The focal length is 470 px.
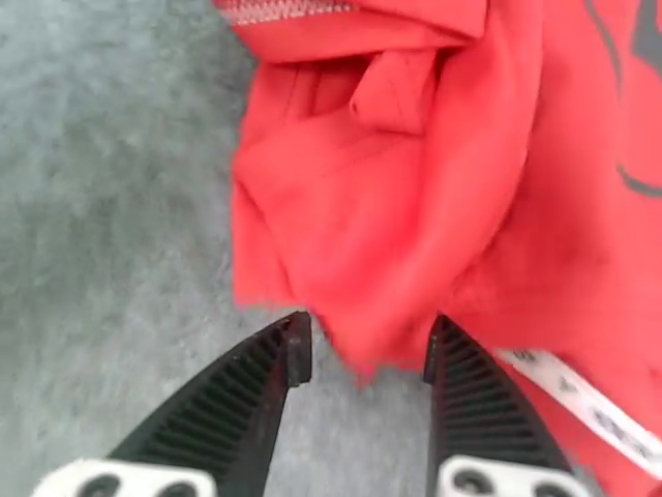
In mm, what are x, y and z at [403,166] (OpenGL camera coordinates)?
(18, 24, -133)

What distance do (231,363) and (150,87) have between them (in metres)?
0.093

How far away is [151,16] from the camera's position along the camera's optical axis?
0.143 meters

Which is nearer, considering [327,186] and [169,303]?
[327,186]

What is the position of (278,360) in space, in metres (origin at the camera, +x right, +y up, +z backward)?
(-0.015, -0.027, -0.112)

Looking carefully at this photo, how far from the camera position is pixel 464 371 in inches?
4.15

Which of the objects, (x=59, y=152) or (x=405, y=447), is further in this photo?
(x=405, y=447)

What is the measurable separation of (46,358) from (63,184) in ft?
0.193

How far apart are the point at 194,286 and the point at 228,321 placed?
0.017 metres

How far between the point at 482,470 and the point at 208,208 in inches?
4.55

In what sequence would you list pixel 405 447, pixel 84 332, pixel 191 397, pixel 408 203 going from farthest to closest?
pixel 405 447 → pixel 84 332 → pixel 408 203 → pixel 191 397

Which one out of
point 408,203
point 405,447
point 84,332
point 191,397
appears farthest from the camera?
point 405,447

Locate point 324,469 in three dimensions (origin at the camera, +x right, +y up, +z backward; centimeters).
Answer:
(-0.6, -8.4, -17.9)

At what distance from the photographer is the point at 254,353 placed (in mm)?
112

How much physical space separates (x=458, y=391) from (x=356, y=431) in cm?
9.0

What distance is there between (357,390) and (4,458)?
0.126 meters

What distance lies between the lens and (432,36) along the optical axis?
4.54 inches

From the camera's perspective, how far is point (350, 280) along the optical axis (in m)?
0.138

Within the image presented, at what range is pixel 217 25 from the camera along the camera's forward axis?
0.477 ft

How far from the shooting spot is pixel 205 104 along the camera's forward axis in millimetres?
149

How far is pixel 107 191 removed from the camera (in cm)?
15.0

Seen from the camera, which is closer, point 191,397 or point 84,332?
point 191,397

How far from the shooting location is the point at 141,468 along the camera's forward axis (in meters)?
0.073
